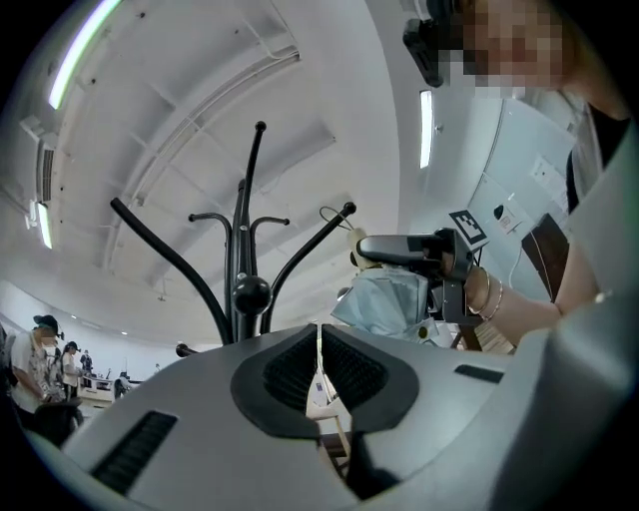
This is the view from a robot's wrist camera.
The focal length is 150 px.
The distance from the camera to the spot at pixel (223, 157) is 1620 mm.
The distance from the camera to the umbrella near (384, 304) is 137 mm.
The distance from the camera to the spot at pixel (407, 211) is 1435 mm.
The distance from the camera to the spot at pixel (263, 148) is 1764 mm.
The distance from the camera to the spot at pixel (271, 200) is 2492 mm.
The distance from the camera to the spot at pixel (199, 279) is 149 mm.
